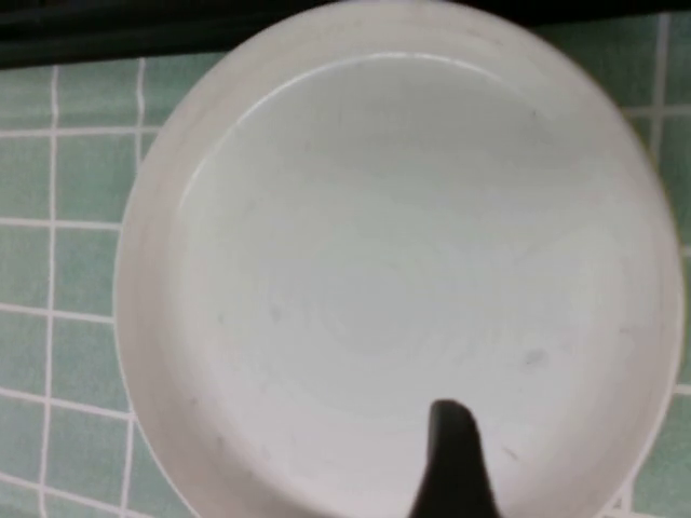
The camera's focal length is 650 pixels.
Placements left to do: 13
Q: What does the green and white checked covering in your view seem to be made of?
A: Woven fabric
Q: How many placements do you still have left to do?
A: 13 placements
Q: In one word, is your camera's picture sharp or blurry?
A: Blurry
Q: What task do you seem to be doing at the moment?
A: I seem to be positioned over a round white dish, perhaps to pick it up or place something on it.
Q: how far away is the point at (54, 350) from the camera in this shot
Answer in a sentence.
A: The point at (54, 350) lies at roughly 13.1 inches from the camera.
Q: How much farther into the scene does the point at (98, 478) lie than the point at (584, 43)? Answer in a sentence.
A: The distance from the camera to the point at (98, 478) exceeds that to the point at (584, 43) by 3.9 inches.
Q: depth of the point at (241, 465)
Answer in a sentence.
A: Looking through the camera, the point at (241, 465) is about 10.8 inches away.
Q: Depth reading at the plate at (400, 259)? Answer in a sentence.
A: The photo places the plate at (400, 259) at a depth of 9.9 inches.
